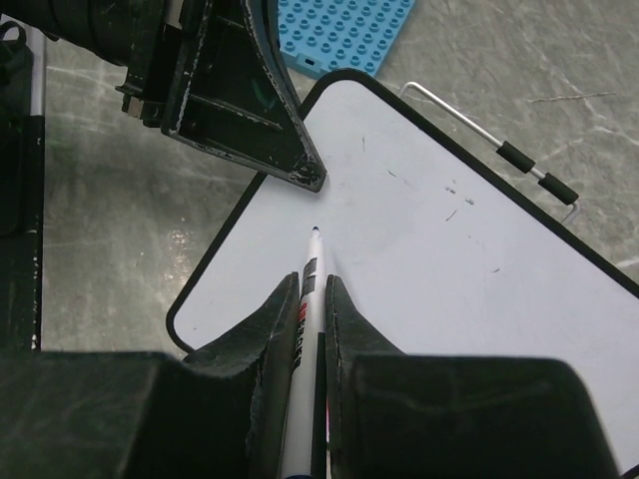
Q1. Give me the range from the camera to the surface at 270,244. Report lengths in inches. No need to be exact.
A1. 9 inches

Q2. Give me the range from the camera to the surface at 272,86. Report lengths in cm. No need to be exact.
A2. 20 centimeters

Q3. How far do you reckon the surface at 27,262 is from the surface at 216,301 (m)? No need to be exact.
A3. 0.19 meters

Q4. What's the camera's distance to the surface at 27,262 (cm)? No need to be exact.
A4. 32 centimeters

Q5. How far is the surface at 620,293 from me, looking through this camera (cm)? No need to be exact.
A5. 22 centimeters

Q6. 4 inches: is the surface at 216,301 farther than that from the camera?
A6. yes

